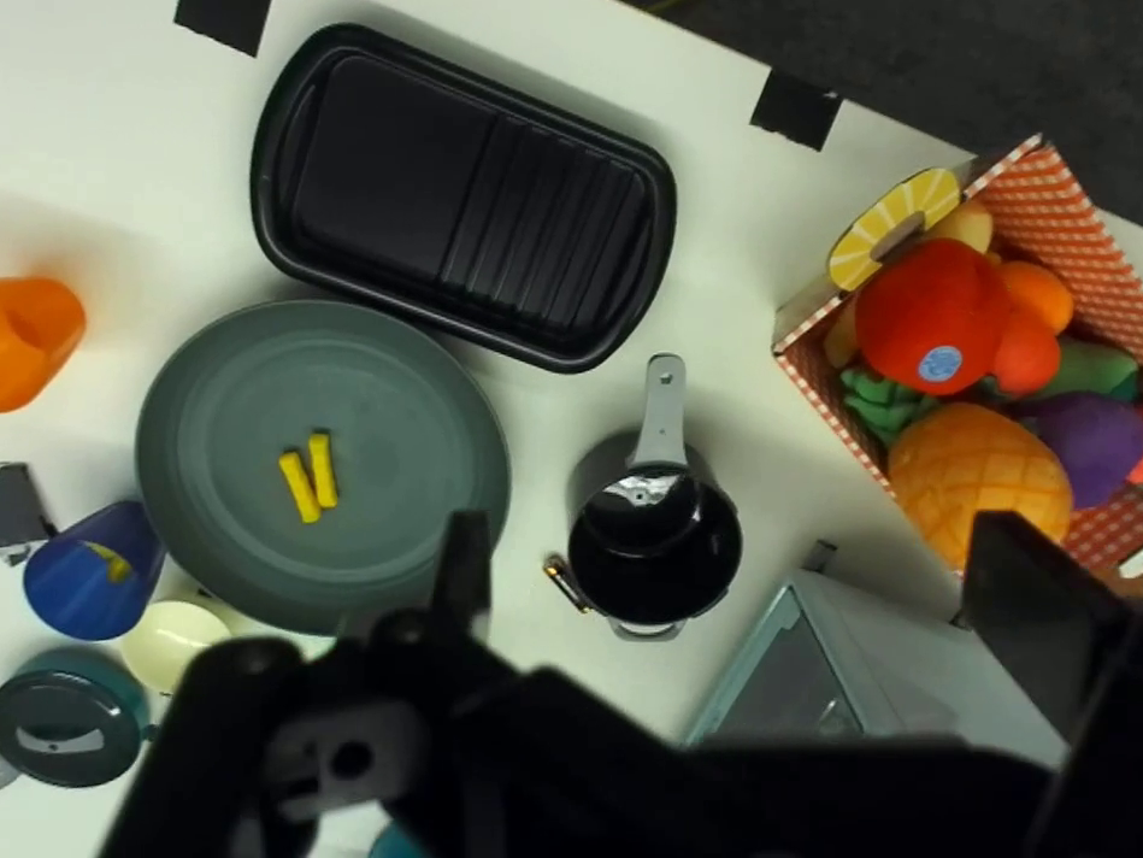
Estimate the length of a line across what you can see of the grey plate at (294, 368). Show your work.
Physical size ≈ 24.2 cm
Edges: (188, 572), (445, 351)
Size in the image = sqrt((445 - 188)^2 + (572 - 351)^2) = 339 px
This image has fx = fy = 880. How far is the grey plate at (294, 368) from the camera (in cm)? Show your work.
Distance from the camera = focal length * physical size / size in the image = 880 * 24.2 / 339 = 62.8 cm
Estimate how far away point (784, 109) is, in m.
0.548
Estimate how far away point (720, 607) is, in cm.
67.7
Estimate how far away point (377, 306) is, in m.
0.568
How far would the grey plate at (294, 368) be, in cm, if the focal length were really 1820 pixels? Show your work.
Distance from the camera = focal length * physical size / size in the image = 1820 * 24.2 / 339 = 129.9 cm
